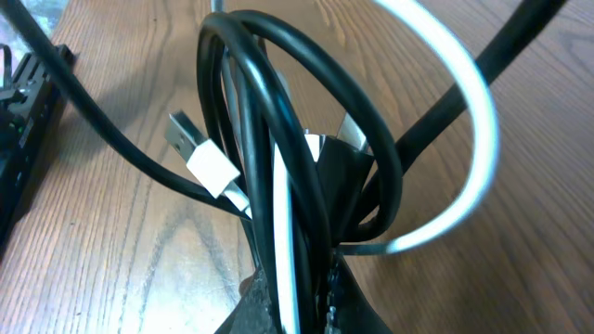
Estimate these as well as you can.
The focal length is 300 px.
i need the depth for point [313, 186]
[cm] Use a full sentence.
Answer:
Looking through the camera, point [313, 186] is about 6.7 centimeters away.
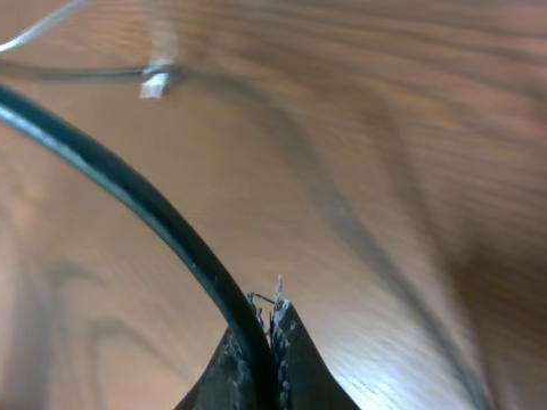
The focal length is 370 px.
i need the depth for point [377, 279]
[cm] Use a full sentence.
Answer:
Looking through the camera, point [377, 279] is about 16.7 centimeters away.
